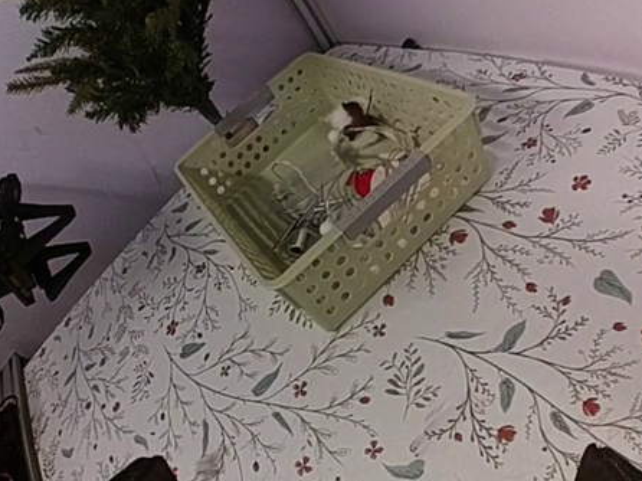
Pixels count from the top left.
Looking at this photo, what's the depth of the basket at pixel (364, 274)?
Answer: 36.9 cm.
The tree at pixel (118, 16) from the basket at pixel (364, 274), distance?
Answer: 34.1 cm.
Is the tree at pixel (118, 16) nearer than 20 cm to the camera or not?
Answer: Nope.
Which is closest to the camera between the ornaments at pixel (362, 138) and the point at (611, 5)?
Answer: The point at (611, 5).
Need depth of the point at (625, 198) from the camera.
Answer: 31.4 cm.
